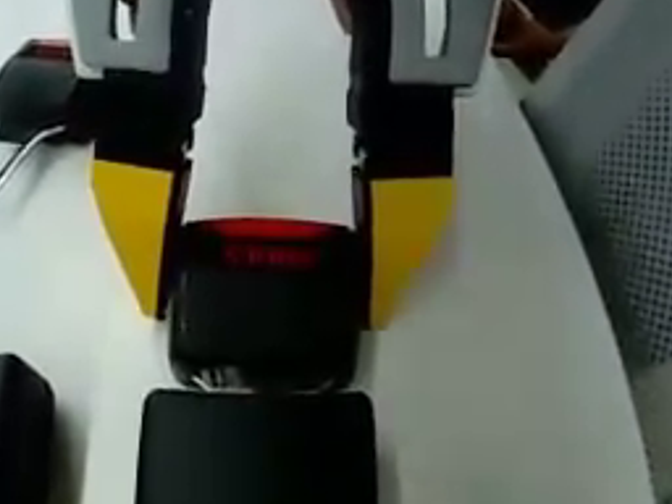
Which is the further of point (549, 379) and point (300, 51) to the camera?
point (300, 51)

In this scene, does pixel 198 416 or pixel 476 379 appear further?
pixel 476 379

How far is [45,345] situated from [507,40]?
0.91m

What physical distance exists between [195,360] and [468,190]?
0.12 metres

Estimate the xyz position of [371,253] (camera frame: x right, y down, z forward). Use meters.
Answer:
(0.010, 0.000, 0.149)

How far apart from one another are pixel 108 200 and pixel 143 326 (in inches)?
1.66

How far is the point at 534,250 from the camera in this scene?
193 millimetres

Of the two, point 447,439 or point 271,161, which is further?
point 271,161

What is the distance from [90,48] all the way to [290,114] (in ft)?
0.36

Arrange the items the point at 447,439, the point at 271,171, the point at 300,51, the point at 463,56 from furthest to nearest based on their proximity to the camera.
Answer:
the point at 300,51 → the point at 271,171 → the point at 447,439 → the point at 463,56

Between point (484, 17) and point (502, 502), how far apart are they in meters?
0.12

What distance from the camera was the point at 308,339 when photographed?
0.14 metres

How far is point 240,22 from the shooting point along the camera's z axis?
0.877 feet

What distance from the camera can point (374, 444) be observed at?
0.11m

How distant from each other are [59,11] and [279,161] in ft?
0.61

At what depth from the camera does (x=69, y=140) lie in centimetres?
20.4

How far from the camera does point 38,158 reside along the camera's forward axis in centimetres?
19.7

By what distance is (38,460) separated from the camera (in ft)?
0.39

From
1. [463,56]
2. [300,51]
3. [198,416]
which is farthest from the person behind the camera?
[300,51]

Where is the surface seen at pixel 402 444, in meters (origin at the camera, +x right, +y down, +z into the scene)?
(0.020, 0.052, 0.146)

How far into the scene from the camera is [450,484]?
0.14 meters

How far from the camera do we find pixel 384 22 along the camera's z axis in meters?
0.12

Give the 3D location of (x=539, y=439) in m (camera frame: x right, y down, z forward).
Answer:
(0.062, 0.053, 0.151)
